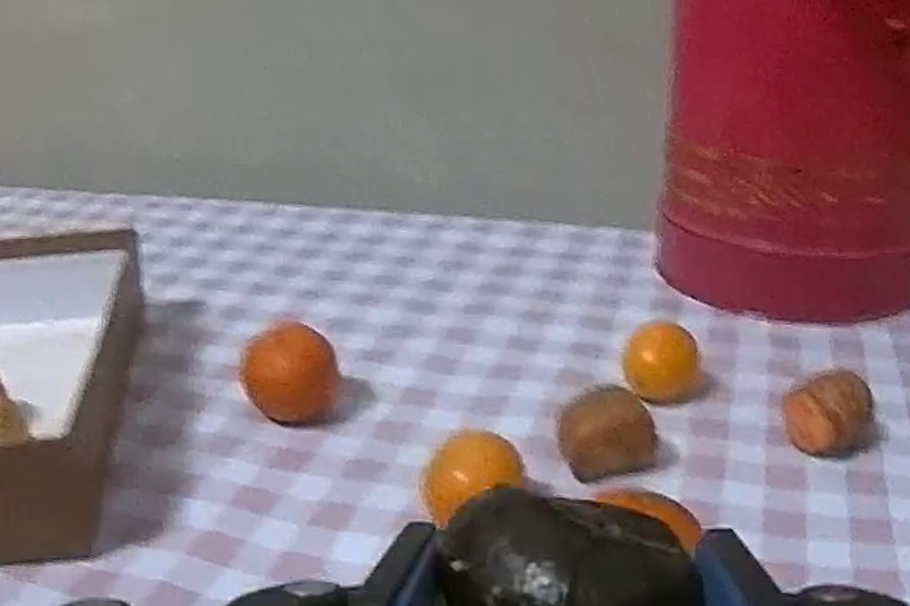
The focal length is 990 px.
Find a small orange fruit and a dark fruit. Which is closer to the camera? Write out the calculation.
Small orange fruit: at (291, 365), depth ~ 36.5 cm
Dark fruit: at (563, 590), depth ~ 12.2 cm
Comparison: 12.2 < 36.5
Closer to the camera: dark fruit
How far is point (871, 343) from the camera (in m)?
0.458
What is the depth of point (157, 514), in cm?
31.2
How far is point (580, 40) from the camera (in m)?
0.604
